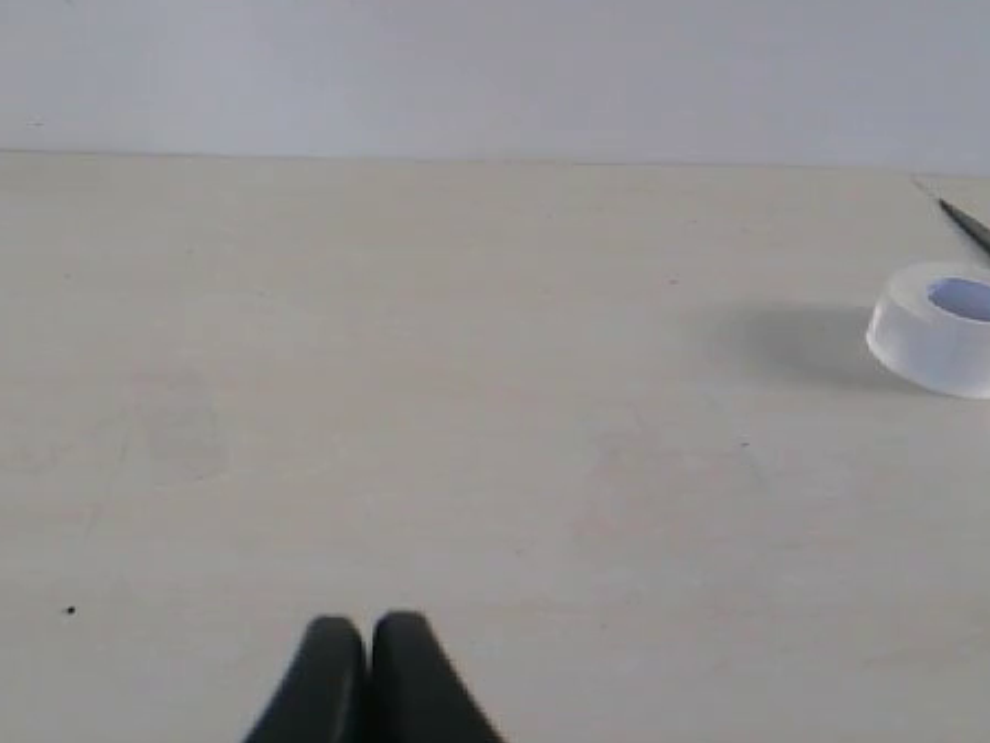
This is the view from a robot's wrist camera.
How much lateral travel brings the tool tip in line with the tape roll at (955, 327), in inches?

right: 10.0

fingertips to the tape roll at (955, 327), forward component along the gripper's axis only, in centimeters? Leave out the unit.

35.1

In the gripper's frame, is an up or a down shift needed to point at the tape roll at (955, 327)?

down

